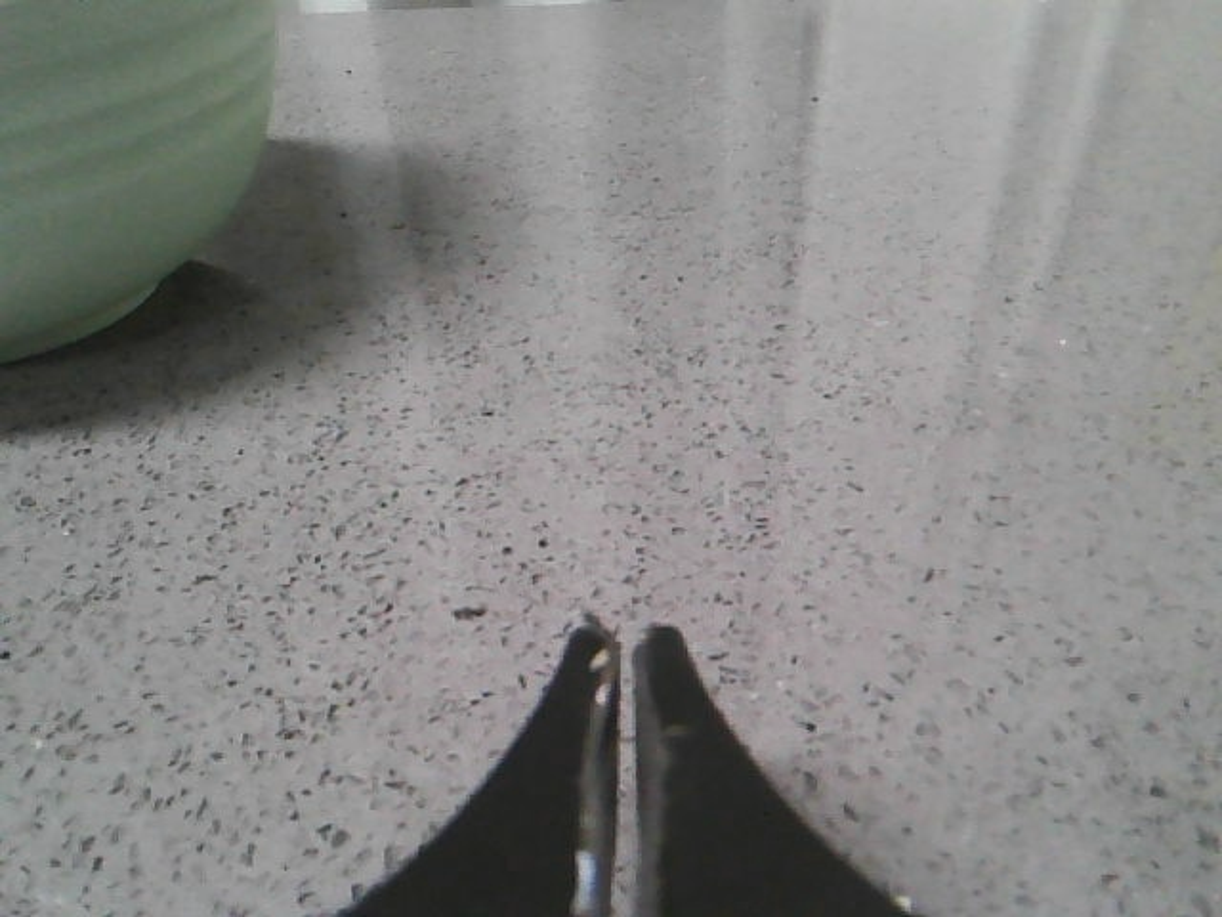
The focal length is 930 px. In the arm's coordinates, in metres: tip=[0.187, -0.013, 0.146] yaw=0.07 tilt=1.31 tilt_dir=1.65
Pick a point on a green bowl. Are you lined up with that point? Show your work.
Green bowl: at (115, 155)
Going straight down, the gripper lands at: (636, 858)
Error right in the image ~ -0.107 m
Error up in the image ~ 0.128 m
Image right, in the arm's axes = (cos(yaw), sin(yaw)) = (cos(0.07), sin(0.07)) = (0.998, 0.070)
Image up, in the arm's axes = (-sin(yaw), cos(yaw)) = (-0.070, 0.998)
Move = error right * image right + error up * image up = -0.107 * (0.998, 0.070) + 0.128 * (-0.070, 0.998) = (-0.116, 0.120) m
Target = tip + move = (0.187, -0.013) + (-0.116, 0.120) = (0.071, 0.107) m
Length of the move = sqrt((-0.116)**2 + 0.120**2) = 0.167 m
Lined up (within 0.02 m)? 0.167 >= 0.02, so no
